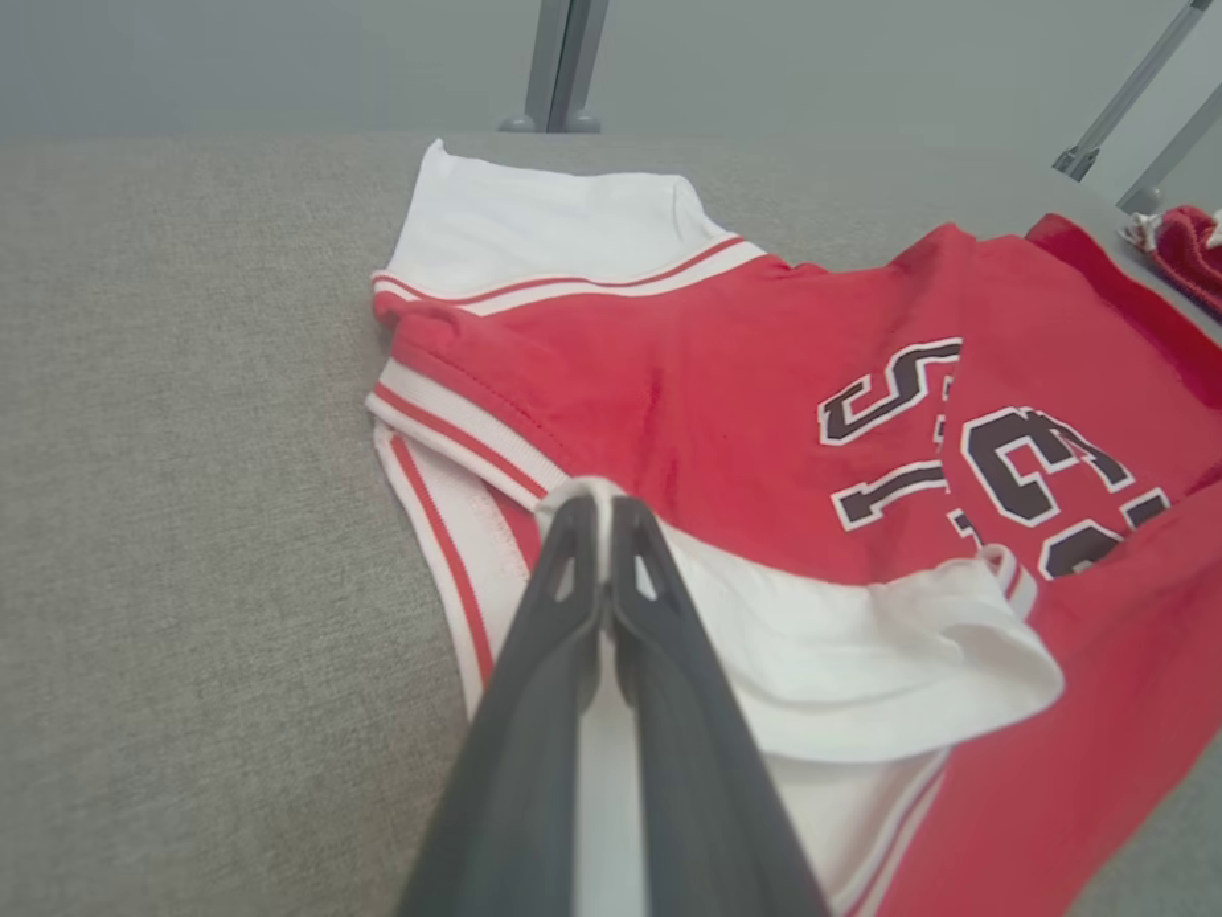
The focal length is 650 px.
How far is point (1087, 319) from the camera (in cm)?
30.4
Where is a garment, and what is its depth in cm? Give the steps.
Location: (896, 484)
Endpoints: (394, 256), (1221, 716)
Apparent size = sqrt((1221 - 394)**2 + (716 - 256)**2) = 946 px
True size ~ 29.7 cm
Depth = focal length * true size / apparent size = 650 * 29.7 / 946 = 20.4 cm
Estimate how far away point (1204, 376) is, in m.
0.301
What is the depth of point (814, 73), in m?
0.703
